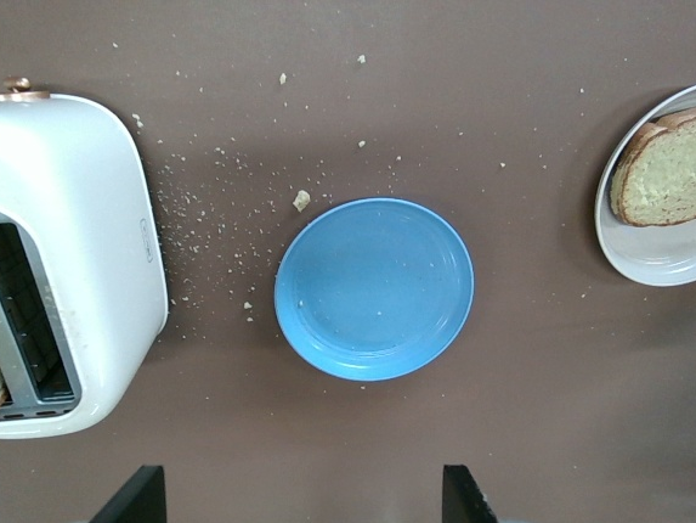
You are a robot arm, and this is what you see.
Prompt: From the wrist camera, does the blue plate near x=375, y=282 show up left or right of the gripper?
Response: right

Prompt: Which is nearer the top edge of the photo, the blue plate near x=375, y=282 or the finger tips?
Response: the blue plate near x=375, y=282

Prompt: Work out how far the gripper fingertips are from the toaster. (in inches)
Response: 8.6

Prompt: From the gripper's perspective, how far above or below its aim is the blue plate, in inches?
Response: 1.9 up

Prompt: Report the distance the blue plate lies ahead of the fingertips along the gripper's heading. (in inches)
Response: 12.6

